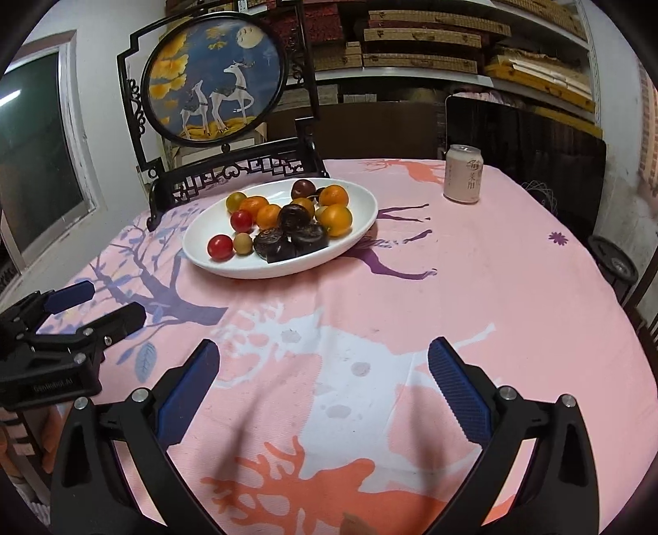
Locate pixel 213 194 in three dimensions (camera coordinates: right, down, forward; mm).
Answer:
(-249, -165, 505)

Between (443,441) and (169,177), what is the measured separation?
612 millimetres

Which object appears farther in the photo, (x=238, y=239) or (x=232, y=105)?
(x=232, y=105)

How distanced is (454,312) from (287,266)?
0.152 m

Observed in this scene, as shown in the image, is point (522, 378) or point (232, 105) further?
point (232, 105)

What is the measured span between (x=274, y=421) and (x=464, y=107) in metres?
1.162

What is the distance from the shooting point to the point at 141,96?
1.043 ft

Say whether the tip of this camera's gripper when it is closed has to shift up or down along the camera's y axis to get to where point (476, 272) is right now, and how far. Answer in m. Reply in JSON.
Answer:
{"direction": "up", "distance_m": 0.033}

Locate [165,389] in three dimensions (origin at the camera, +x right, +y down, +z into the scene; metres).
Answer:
(-0.055, 0.041, 0.067)

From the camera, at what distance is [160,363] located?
182 millimetres

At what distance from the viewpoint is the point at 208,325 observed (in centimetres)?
21.5

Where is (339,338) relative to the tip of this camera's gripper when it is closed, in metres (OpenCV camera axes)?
(0.010, 0.018, 0.065)

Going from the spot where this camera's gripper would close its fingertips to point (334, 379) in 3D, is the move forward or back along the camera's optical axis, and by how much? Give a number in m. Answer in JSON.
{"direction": "forward", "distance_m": 0.036}

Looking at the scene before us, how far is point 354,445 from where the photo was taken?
125 millimetres

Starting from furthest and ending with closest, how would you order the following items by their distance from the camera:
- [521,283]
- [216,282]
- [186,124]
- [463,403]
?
[186,124] > [216,282] > [521,283] > [463,403]

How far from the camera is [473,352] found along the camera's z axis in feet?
0.530

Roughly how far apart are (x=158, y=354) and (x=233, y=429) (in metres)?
0.112

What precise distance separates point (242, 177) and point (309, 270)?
1.149 feet

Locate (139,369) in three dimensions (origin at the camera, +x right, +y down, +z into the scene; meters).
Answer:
(-0.174, 0.093, 0.174)

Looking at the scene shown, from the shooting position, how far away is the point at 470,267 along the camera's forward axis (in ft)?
0.779

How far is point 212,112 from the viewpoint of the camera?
0.399 meters

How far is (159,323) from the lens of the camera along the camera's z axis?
0.718 ft

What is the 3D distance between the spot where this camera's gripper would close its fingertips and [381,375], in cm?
6.3

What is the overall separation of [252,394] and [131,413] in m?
0.117

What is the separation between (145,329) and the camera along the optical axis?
0.700ft

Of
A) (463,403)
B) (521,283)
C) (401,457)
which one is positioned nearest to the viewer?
(463,403)

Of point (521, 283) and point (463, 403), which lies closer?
point (463, 403)
